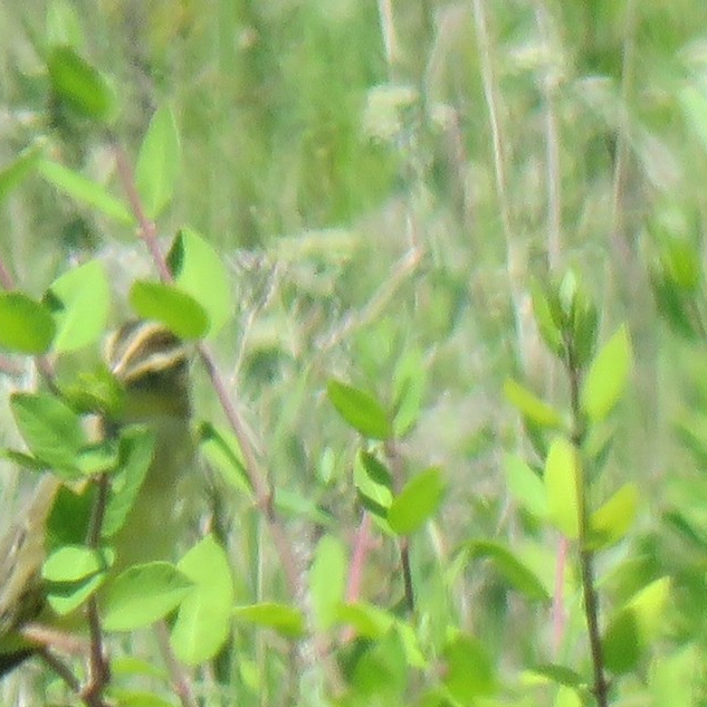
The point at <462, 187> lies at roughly 1044 mm from the camera.
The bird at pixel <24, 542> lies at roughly 799 mm from the camera.
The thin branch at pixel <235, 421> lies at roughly 645 mm from the camera.
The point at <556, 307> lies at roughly 567 mm from the camera.
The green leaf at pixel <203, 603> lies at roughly 605 mm from the camera.
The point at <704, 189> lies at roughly 960 mm from the camera.
